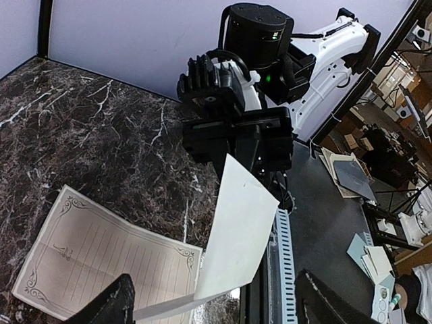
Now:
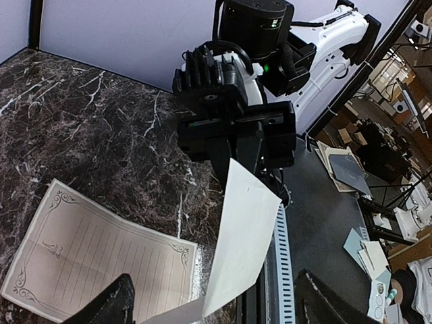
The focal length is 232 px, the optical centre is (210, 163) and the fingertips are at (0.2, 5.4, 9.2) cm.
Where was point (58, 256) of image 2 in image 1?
[68, 258]
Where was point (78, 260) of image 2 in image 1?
[87, 263]
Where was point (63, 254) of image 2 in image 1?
[73, 257]
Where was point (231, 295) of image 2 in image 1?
[225, 286]
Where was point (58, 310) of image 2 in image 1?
[67, 309]
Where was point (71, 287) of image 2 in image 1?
[80, 288]
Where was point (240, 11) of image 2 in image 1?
[244, 24]
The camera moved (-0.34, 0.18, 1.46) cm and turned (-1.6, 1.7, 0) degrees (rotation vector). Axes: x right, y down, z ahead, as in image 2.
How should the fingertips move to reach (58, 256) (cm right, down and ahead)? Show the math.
In image 1: (68, 258)
Lens distortion: too large to triangulate
Depth ≈ 24.8 cm
Right of the camera ≈ -20.4 cm
Down from the camera ≈ 12.5 cm
From the fingertips = (right, down, depth) - fingertips = (-20.4, 12.5, 24.8) - (0.2, 5.4, 9.2) = (-20.6, 7.1, 15.6) cm
Is that point where the fingertips would close? no
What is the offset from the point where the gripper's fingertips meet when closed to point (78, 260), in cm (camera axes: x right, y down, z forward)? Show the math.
In image 1: (87, 263)
Lens distortion: too large to triangulate
Depth ≈ 26.5 cm
Right of the camera ≈ -18.2 cm
Down from the camera ≈ 13.5 cm
From the fingertips = (right, down, depth) - fingertips = (-18.2, 13.5, 26.5) - (0.2, 5.4, 9.2) = (-18.4, 8.1, 17.3) cm
Is that point where the fingertips would close? no
